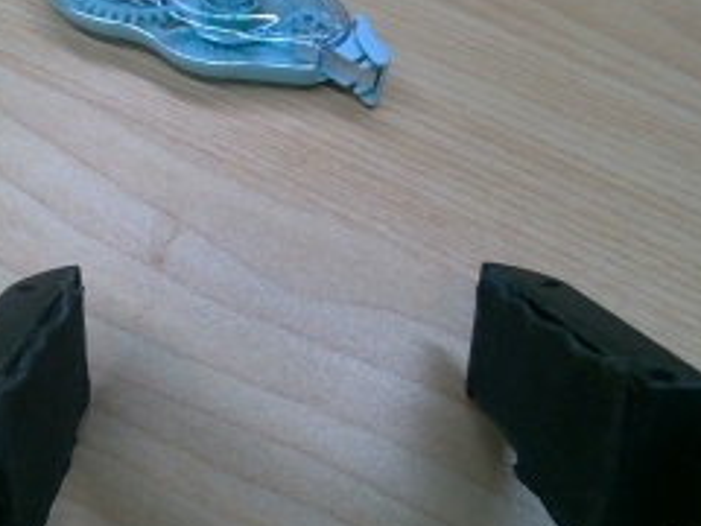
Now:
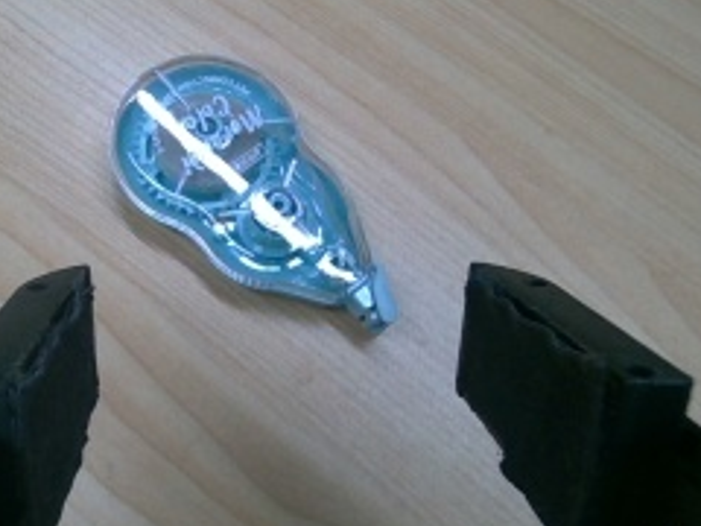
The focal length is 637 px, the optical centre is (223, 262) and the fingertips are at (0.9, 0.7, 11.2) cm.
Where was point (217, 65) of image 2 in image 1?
out of view
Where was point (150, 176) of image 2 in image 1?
out of view
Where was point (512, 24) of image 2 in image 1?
out of view
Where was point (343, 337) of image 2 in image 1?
[333, 115]
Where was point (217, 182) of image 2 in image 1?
out of view
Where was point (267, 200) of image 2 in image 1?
out of view
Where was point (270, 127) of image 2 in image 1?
out of view
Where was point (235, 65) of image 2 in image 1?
out of view
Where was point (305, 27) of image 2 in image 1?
out of view
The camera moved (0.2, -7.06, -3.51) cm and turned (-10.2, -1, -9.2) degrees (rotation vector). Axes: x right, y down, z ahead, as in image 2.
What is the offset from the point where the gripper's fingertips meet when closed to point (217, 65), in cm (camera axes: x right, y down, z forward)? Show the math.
In image 1: out of view, so can't triangulate
Depth ≈ 17.7 cm
Right of the camera = (x − centre x) × depth ÷ focal length = (217 − 223) × 17.7 ÷ 637 = -0.2 cm
Down from the camera = (y − centre y) × depth ÷ focal length = (65 − 262) × 17.7 ÷ 637 = -5.5 cm
From the fingertips = (right, down, depth) − fingertips = (-0.2, -5.5, 17.7) − (0.9, 0.7, 11.2) = (-1.1, -6.2, 6.5) cm
Between the fingers? no
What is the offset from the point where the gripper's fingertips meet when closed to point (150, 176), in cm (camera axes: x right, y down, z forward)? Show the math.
In image 1: out of view, so can't triangulate
Depth ≈ 16.8 cm
Right of the camera = (x − centre x) × depth ÷ focal length = (150 − 223) × 16.8 ÷ 637 = -1.9 cm
Down from the camera = (y − centre y) × depth ÷ focal length = (176 − 262) × 16.8 ÷ 637 = -2.3 cm
From the fingertips = (right, down, depth) − fingertips = (-1.9, -2.3, 16.8) − (0.9, 0.7, 11.2) = (-2.8, -3.0, 5.6) cm
Between the fingers? no
